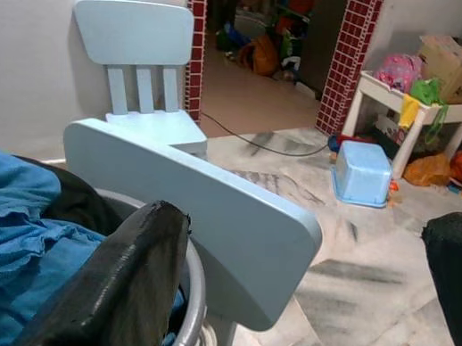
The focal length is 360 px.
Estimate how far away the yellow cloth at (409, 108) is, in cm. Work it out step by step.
Real size: about 14.6 cm
Endpoints: (406, 128), (412, 97)
Size in pixels = sqrt((412 - 406)^2 + (128 - 97)^2) = 32 px
Depth = focal length * real size / size in pixels = 360 * 14.6 / 32 = 164.2 cm
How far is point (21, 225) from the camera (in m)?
0.296
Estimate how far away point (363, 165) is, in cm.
157.6
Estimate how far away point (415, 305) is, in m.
1.221
